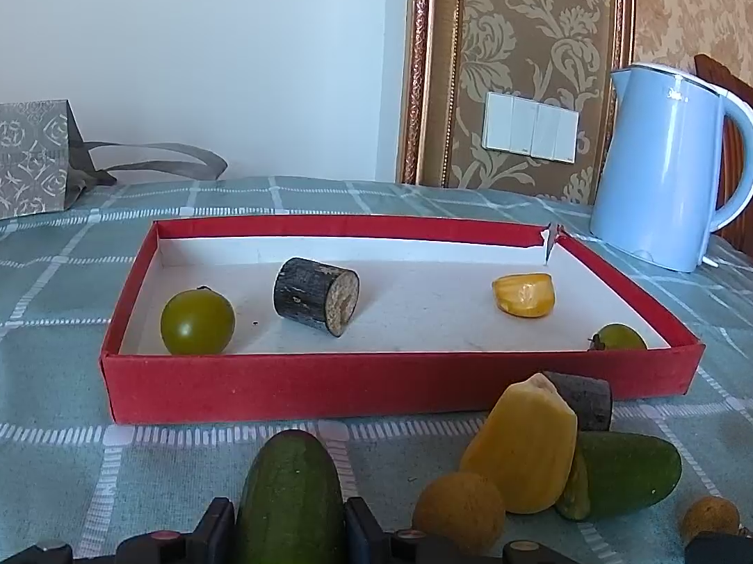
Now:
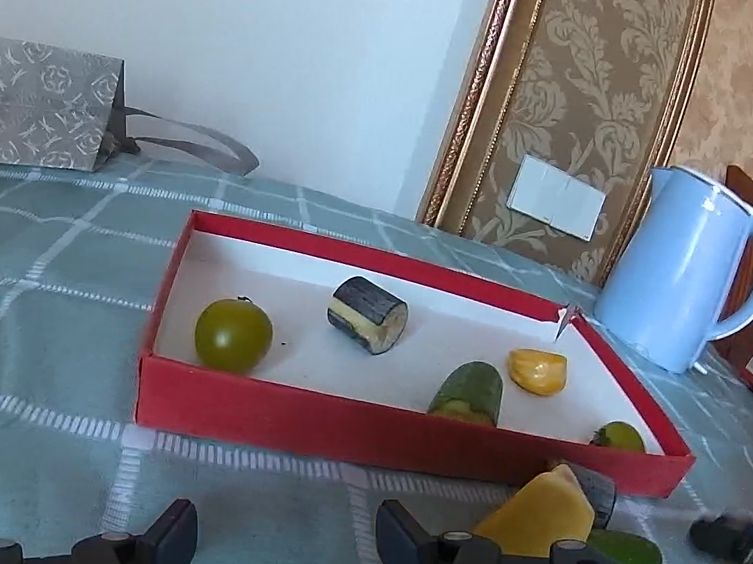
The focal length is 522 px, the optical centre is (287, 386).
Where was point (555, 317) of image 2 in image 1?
[540, 240]
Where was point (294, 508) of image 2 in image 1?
hidden
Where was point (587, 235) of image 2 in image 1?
[570, 157]
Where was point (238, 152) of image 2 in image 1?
[204, 159]
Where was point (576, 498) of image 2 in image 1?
[552, 404]
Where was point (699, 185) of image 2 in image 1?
[661, 77]
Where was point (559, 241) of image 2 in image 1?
[544, 169]
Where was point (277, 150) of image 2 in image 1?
[247, 148]
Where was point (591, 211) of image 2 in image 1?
[568, 132]
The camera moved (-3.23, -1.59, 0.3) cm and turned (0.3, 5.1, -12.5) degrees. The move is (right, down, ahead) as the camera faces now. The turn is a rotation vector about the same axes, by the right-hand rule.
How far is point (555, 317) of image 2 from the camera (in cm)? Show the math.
In image 1: (540, 240)
Lens distortion: too large to triangulate
Depth: about 39.5 cm
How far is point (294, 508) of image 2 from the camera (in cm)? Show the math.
In image 1: hidden, so can't triangulate
Depth: about 19.0 cm
